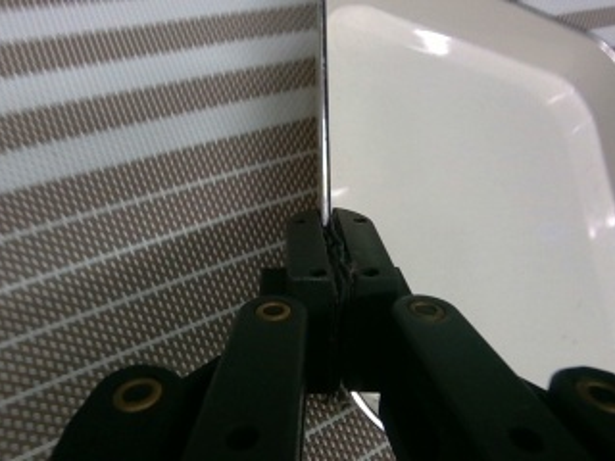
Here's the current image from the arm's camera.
Along the optical axis, the spot at column 533, row 193 is offset behind the spot at column 110, row 331 by 6.7 centimeters.
Looking at the spot at column 464, row 183 and the spot at column 214, row 129, what sits nearer the lens is the spot at column 214, row 129.
The camera's distance to the plate at pixel column 473, row 193 comes out to 15.7 centimeters.
